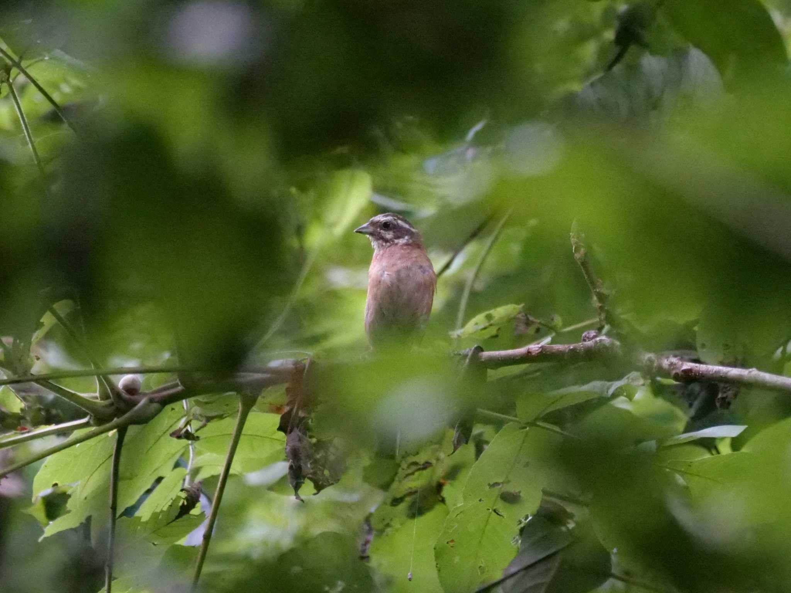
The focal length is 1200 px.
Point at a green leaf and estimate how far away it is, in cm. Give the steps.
Location: (95, 469)
Edges: (44, 531), (182, 415)
Span in the image = √((182 − 44)² + (531 − 415)²) = 180 px
Actual span ≈ 7.5 cm
Distance = focal length × actual span ÷ span in the image = 1200 × 7.5 ÷ 180 = 50.0 cm
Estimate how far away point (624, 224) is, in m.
0.280
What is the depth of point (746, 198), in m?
0.273
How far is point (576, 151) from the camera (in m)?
0.278
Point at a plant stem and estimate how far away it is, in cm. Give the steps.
Location: (478, 270)
Edges: (455, 328), (511, 208)
Span in the image = √((511 − 455)² + (328 − 208)²) = 132 px
Actual span ≈ 6.6 cm
Distance = focal length × actual span ÷ span in the image = 1200 × 6.6 ÷ 132 = 60.0 cm
